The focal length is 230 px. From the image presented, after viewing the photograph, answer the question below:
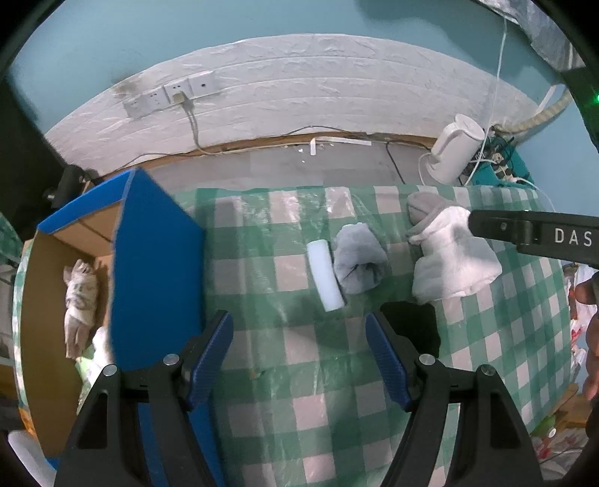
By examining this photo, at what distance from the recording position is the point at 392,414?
17.4 cm

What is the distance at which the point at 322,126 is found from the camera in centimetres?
71.1

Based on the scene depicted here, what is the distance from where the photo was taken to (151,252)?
5.12 inches

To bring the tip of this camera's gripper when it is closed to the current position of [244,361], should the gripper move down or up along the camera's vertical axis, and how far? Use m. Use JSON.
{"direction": "down", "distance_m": 0.062}

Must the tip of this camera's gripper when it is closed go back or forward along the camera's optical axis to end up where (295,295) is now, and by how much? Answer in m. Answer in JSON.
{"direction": "forward", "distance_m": 0.083}

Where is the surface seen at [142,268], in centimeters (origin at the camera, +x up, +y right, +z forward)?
(-1.0, -9.6, 11.8)

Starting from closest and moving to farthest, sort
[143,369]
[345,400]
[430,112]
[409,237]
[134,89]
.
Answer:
1. [143,369]
2. [345,400]
3. [409,237]
4. [134,89]
5. [430,112]

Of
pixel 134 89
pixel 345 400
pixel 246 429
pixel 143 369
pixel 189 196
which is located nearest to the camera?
pixel 143 369

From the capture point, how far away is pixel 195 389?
6.4 cm

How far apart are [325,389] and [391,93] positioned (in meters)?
0.792

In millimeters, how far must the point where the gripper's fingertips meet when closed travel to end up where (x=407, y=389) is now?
80

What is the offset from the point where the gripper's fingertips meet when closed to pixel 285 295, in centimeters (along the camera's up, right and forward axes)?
(-0.6, -1.1, 8.2)

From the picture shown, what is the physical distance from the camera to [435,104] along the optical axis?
1.875ft

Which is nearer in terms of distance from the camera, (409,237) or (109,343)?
(109,343)

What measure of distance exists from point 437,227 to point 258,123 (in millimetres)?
695

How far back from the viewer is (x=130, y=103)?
0.476 m

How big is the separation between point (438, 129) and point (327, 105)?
46.1 centimetres

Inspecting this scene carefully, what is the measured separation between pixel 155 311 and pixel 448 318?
0.913 feet

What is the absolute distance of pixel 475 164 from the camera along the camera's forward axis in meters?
0.566

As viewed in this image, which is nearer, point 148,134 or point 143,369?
point 143,369

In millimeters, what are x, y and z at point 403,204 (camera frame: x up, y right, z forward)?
(55, 122, 241)

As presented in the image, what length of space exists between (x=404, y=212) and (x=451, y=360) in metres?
0.180

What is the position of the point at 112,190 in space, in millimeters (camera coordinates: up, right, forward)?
(48, -145, 133)

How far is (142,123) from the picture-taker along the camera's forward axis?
1.876ft

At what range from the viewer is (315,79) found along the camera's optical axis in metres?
0.532

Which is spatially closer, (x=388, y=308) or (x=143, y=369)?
(x=143, y=369)

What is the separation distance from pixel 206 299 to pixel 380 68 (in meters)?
0.724
